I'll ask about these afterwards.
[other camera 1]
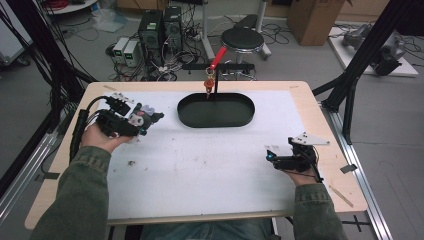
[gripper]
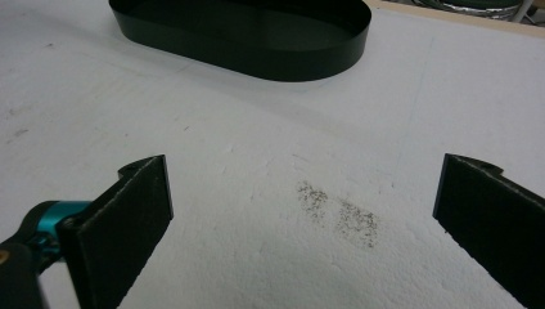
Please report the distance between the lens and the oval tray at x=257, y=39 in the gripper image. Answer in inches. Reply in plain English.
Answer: It's roughly 11.7 inches from the lens.
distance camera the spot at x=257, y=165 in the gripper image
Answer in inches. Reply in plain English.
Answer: About 7.3 inches from the camera.
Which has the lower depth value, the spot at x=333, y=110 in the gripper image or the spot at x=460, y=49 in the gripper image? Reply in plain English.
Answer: That would be the spot at x=333, y=110 in the gripper image.
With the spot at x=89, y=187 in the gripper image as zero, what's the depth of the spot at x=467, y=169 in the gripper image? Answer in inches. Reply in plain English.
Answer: Estimated -3.8 inches.
